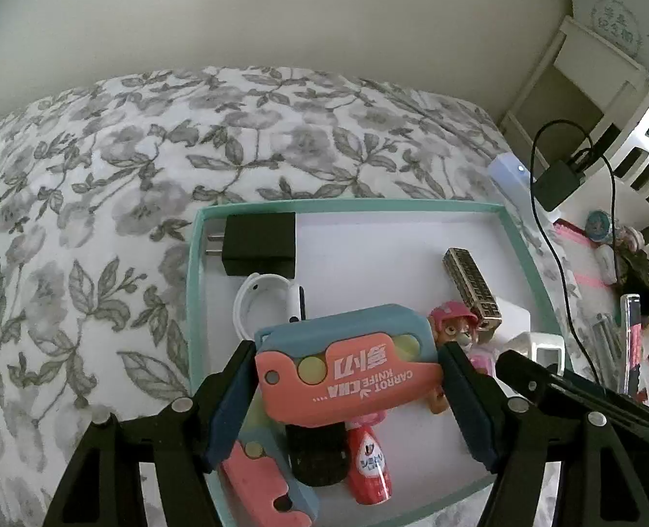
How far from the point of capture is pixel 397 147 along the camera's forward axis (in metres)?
0.312

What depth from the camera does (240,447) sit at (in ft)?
0.460

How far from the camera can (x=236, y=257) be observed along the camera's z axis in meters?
0.192

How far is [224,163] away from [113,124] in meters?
0.191

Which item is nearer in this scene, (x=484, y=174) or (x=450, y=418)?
(x=450, y=418)

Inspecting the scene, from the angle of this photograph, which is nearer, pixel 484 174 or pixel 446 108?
pixel 484 174

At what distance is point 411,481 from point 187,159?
0.332 metres

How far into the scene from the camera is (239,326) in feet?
0.581

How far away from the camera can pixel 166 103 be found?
12.06 inches

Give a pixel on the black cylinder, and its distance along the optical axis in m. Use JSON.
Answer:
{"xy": [319, 457], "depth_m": 0.140}

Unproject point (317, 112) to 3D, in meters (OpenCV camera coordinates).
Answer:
(-0.011, -0.185, 0.333)

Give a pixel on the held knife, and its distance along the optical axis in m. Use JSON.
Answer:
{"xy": [349, 365], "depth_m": 0.102}

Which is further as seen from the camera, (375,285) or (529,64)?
(529,64)

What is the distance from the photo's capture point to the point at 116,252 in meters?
0.205

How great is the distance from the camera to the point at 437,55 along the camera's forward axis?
1.340 feet

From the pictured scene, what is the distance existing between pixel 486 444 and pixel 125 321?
22.6cm

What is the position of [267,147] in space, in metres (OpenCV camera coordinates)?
(-0.058, -0.116, 0.280)

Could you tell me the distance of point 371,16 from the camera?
1.156 ft

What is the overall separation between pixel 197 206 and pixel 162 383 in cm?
14.7
